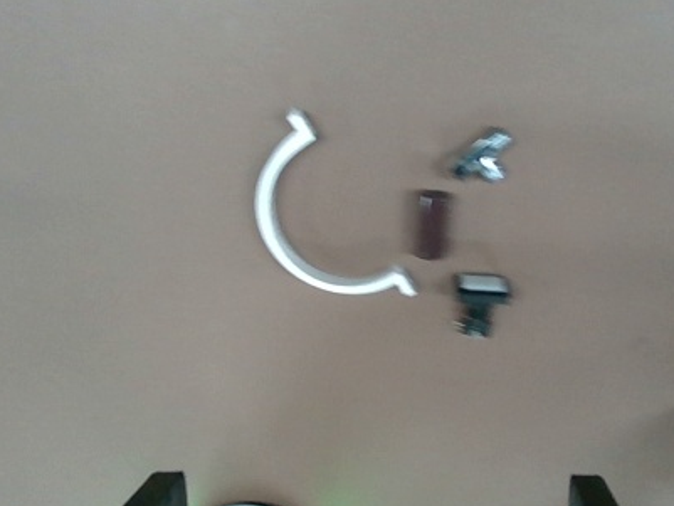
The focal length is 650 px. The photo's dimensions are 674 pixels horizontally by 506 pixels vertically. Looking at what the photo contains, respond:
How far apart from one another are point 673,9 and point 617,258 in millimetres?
230

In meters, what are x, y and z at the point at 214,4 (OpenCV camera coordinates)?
(-0.102, -0.210, 0.570)

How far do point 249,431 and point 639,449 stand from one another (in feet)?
1.404

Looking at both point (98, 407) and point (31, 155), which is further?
point (98, 407)

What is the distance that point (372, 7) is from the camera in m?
0.558

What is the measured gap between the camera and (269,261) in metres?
0.643

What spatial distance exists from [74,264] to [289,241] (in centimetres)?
21.0

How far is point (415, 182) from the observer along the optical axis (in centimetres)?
60.5

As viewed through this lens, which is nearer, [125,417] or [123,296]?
[123,296]

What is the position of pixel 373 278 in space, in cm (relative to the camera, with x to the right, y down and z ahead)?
(3.7, 2.4, 63.0)

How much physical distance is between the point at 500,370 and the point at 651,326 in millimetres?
162

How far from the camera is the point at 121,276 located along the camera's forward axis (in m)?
0.662

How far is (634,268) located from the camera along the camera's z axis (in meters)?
0.613

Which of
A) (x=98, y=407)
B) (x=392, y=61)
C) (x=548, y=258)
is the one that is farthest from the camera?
(x=98, y=407)

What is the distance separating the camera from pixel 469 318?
0.629m

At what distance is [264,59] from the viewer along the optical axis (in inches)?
22.88

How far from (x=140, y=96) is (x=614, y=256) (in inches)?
18.29

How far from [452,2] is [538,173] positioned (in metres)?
0.170

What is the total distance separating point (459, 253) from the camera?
2.046 ft

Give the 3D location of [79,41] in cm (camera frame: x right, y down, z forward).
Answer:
(-21.8, -18.1, 59.1)

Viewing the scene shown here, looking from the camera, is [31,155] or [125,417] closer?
[31,155]

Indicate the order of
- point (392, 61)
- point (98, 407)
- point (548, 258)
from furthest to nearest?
point (98, 407), point (548, 258), point (392, 61)

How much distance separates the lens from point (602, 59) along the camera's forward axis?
0.552 meters
